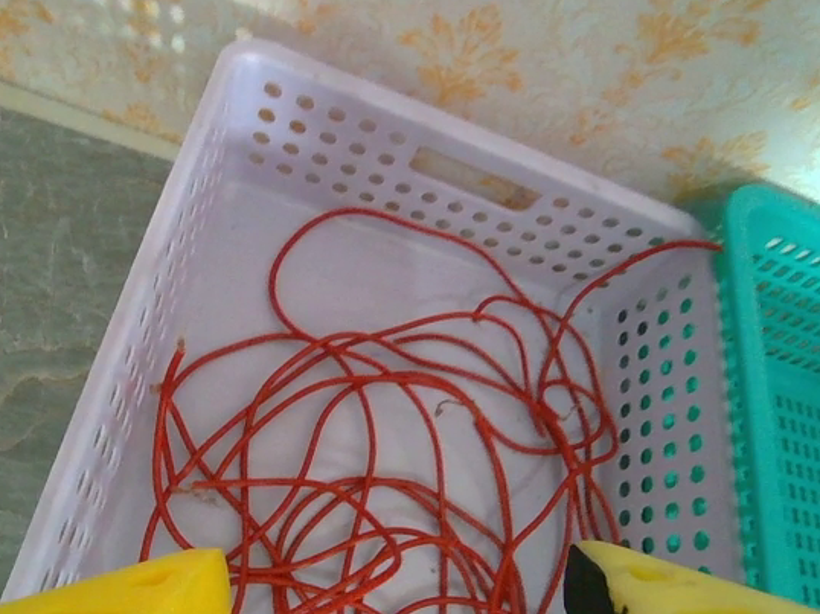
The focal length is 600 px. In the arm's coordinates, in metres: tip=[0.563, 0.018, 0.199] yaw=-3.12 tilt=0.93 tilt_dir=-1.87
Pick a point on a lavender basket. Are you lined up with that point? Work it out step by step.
Lavender basket: pixel (226, 185)
Going straight down, the gripper lands at: (232, 601)
Error right in the image ≈ -0.025 m
Error up in the image ≈ 0.194 m
Image right, in the arm's axes = (cos(yaw), sin(yaw)) = (cos(-3.12), sin(-3.12)) = (-1.000, -0.022)
Image up, in the arm's axes = (-sin(yaw), cos(yaw)) = (0.022, -1.000)
Move = error right · image right + error up · image up = -0.025 · (-1.000, -0.022) + 0.194 · (0.022, -1.000) = (0.029, -0.193) m
New position = tip + move = (0.563, 0.018) + (0.029, -0.193) = (0.592, -0.175) m
Length of the move = √(0.029² + (-0.193)²) = 0.195 m
Lined up (within 0.02 m)? 0.195 ≥ 0.02, so no
